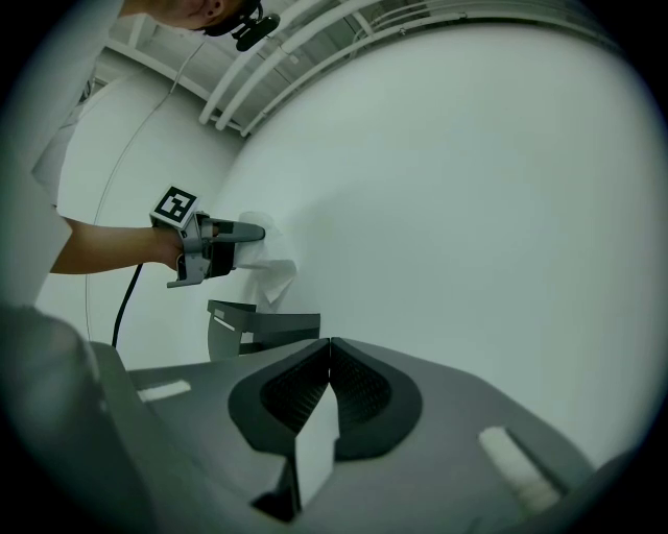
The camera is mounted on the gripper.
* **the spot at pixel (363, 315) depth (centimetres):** 21.3
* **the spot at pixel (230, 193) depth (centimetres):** 85.0
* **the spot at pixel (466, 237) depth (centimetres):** 15.8
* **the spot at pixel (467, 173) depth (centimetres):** 16.5
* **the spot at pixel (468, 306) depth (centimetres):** 14.2
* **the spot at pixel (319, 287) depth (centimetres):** 26.8
